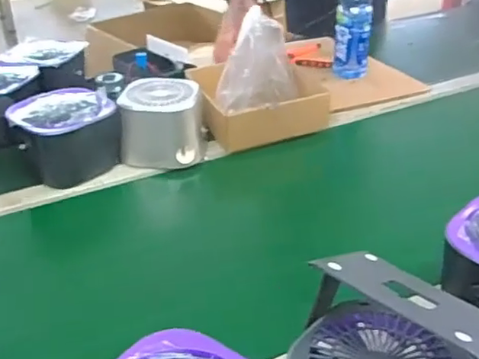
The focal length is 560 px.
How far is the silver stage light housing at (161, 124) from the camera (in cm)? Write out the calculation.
Edge pixels: (161, 77), (161, 171)
True size ≈ 15.1 cm
Size in pixels = 171 - 77 = 94 px
Distance from the camera = focal length * true size / size in pixels = 560 * 15.1 / 94 = 90.0 cm
